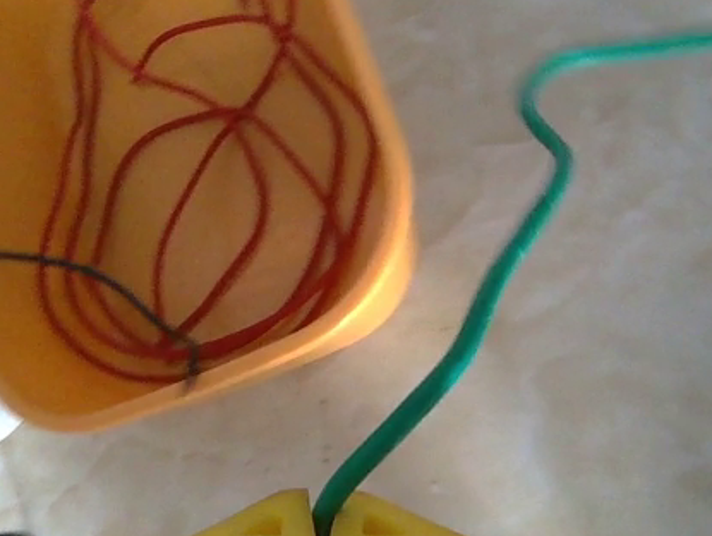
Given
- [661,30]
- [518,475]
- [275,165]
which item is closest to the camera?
[518,475]

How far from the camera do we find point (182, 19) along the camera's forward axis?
313 mm

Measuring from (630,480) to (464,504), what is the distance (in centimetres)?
5.3

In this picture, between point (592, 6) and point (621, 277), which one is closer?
point (621, 277)

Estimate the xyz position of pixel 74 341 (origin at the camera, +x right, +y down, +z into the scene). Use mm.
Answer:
(-111, 29, 260)

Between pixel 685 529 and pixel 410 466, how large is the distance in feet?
0.283

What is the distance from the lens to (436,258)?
25.3cm

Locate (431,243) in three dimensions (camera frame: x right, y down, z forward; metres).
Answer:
(0.028, -0.009, 0.255)

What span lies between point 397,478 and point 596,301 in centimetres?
9.1

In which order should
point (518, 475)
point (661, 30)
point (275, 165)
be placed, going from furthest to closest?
point (275, 165) > point (661, 30) > point (518, 475)

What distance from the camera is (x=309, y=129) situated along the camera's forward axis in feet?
0.911

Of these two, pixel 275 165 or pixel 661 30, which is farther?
pixel 275 165

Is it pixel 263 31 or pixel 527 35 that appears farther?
pixel 263 31

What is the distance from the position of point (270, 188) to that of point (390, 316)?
0.242 feet

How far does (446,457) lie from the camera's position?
235 millimetres

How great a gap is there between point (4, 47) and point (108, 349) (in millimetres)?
152

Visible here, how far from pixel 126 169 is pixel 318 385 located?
136 mm

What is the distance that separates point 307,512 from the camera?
0.082 m

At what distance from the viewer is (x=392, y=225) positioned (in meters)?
0.189

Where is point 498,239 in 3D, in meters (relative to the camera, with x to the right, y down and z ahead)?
(0.051, -0.010, 0.248)

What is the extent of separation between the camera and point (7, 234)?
0.257 m

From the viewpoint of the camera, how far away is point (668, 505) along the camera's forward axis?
0.694ft

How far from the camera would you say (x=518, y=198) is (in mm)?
249
